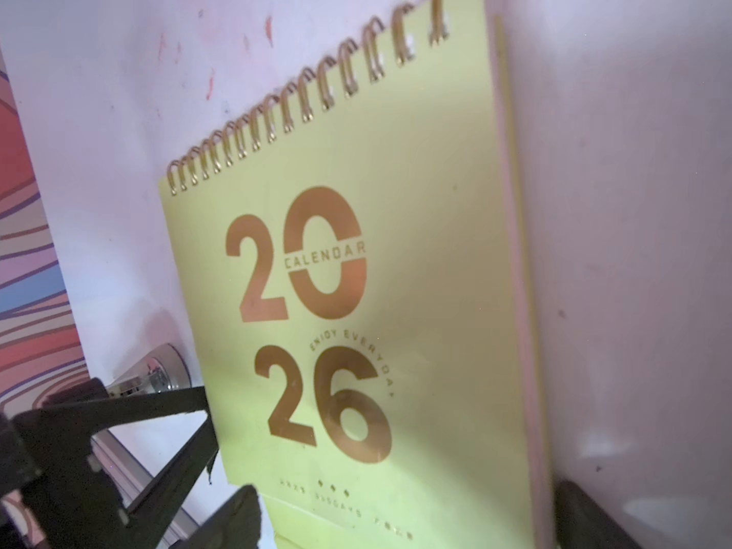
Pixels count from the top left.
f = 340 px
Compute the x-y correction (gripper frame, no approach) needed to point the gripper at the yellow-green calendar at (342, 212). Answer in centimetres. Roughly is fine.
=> left by 2 centimetres; up by 7 centimetres
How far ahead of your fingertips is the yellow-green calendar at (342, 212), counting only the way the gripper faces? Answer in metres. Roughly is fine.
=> roughly 0.04 metres
